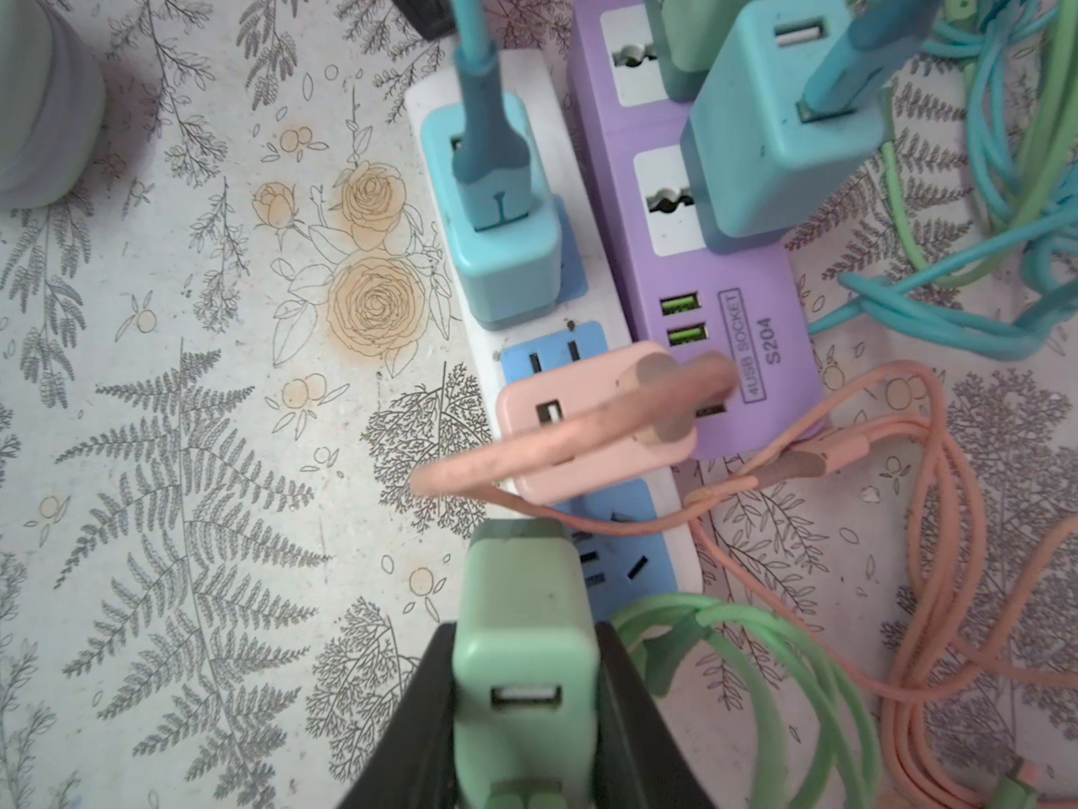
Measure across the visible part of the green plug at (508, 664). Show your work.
True span ≈ 2.5 cm
Opposite edges: (452, 664), (599, 664)
Apparent span = 599 - 452 = 147 px
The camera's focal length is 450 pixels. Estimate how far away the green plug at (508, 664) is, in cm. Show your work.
Distance from the camera = focal length × true span / apparent span = 450 × 2.5 / 147 = 7.7 cm
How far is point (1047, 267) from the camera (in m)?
0.162
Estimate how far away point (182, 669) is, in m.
0.164
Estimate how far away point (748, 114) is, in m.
0.108
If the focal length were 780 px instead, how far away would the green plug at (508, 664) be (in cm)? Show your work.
Distance from the camera = focal length × true span / apparent span = 780 × 2.5 / 147 = 13.3 cm
